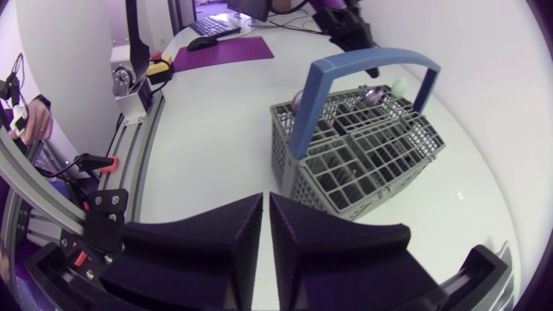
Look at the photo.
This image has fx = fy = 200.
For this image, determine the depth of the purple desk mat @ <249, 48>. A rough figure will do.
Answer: Approx. 26 inches
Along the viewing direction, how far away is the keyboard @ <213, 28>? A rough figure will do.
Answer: Approx. 33 inches
